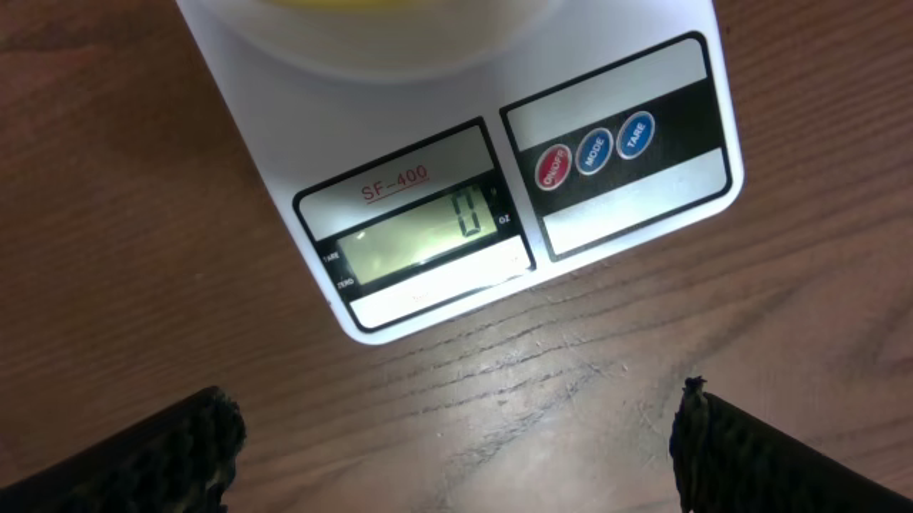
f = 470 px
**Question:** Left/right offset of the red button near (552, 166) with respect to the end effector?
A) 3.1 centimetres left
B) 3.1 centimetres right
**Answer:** B

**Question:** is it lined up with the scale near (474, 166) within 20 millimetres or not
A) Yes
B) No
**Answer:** B

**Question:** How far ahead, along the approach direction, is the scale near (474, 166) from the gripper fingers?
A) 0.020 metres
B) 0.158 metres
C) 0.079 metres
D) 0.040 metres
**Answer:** C

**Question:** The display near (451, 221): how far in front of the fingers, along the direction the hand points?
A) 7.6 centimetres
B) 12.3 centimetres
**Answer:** A

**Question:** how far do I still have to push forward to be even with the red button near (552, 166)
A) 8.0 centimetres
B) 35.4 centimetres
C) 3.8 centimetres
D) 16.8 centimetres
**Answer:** A

